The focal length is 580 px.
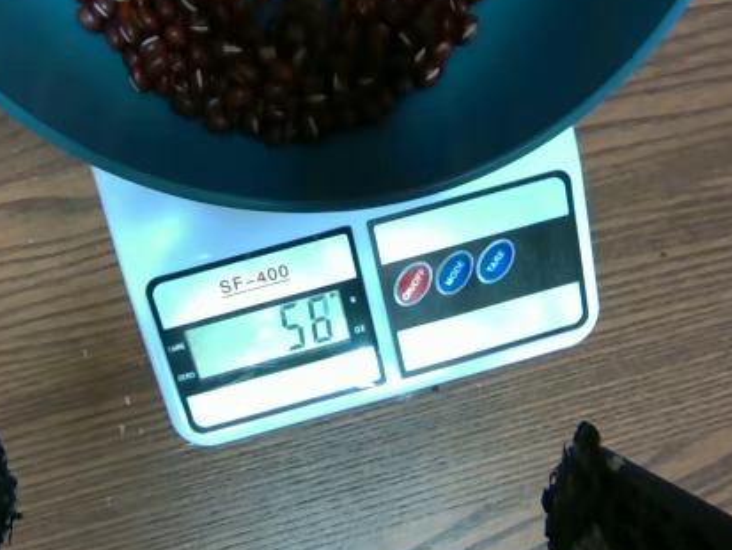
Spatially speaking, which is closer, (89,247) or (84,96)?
(84,96)

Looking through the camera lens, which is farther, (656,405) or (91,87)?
(656,405)

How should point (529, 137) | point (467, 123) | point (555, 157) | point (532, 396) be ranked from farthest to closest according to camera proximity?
point (532, 396)
point (555, 157)
point (467, 123)
point (529, 137)

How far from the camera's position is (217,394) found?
0.19 m

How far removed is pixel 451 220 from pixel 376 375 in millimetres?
57

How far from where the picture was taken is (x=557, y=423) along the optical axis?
23.0cm

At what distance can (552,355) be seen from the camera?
22.6cm

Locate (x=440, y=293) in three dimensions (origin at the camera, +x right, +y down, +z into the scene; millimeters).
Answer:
(24, 6, 197)

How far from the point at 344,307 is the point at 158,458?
0.09 m

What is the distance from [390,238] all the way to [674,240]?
0.375 feet

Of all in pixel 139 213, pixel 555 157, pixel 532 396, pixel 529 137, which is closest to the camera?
pixel 529 137

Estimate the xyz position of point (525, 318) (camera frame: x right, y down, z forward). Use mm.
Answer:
(54, 15, 205)

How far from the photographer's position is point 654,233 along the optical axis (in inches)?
8.97

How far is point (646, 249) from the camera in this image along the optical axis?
0.748 feet

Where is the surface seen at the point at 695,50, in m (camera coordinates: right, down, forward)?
(0.119, -0.082, 0.222)

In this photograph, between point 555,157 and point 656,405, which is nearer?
point 555,157

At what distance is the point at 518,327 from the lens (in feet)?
0.68

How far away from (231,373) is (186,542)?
7.3 centimetres

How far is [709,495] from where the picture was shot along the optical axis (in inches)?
9.65

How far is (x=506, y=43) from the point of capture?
151 mm

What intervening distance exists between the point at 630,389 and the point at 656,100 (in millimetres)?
108

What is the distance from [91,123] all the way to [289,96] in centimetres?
6.0

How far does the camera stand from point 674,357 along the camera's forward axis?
0.772 feet
